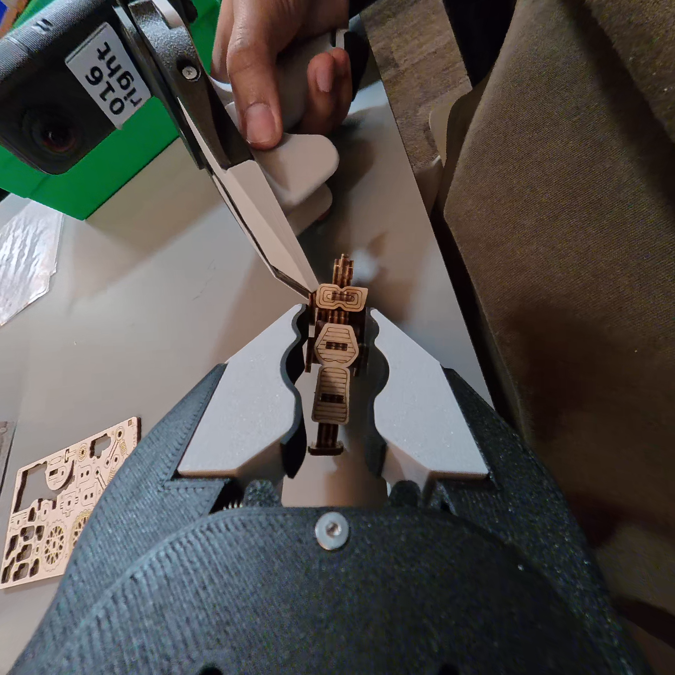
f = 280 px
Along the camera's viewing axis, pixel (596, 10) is 0.06 meters out.
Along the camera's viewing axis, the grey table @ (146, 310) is 0.25 meters out.
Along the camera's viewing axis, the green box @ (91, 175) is 0.31 meters out.
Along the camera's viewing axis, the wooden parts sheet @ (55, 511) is 0.22 meters out.
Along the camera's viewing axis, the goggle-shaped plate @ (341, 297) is 0.13 meters out.
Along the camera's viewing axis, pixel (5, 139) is 0.14 meters out.
